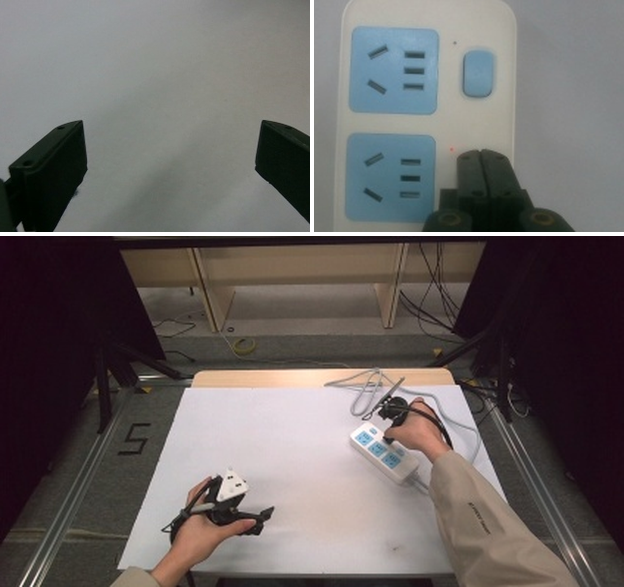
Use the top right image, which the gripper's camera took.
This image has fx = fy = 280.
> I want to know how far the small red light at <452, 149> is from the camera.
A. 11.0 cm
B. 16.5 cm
A
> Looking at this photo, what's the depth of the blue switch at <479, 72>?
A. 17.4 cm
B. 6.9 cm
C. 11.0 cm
C
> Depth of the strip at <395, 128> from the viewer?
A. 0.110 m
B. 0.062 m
A
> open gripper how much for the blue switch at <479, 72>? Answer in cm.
1.2 cm.
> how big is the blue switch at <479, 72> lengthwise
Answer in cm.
1.9 cm.
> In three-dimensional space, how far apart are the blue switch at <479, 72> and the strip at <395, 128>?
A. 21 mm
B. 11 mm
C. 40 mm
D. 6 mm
C
